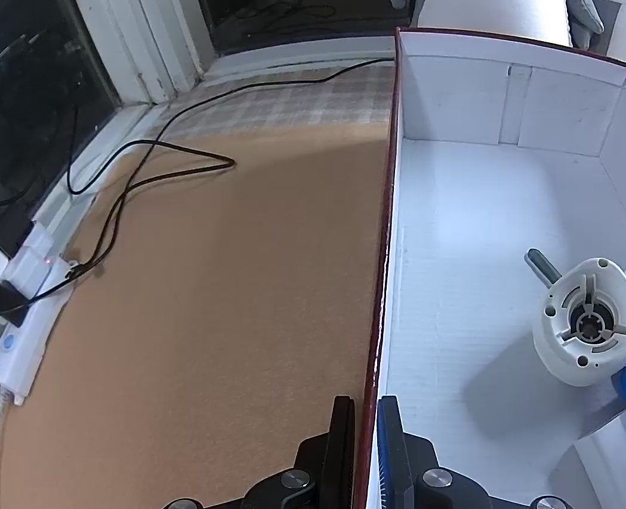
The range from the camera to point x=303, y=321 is 20.9 centimetres.
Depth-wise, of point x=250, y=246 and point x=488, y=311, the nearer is point x=488, y=311.
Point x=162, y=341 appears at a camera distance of 22.2 centimetres.
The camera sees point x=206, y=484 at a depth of 16.0 centimetres.
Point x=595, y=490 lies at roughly 10.5 centimetres from the camera.
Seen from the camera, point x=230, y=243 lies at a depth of 26.1 centimetres.
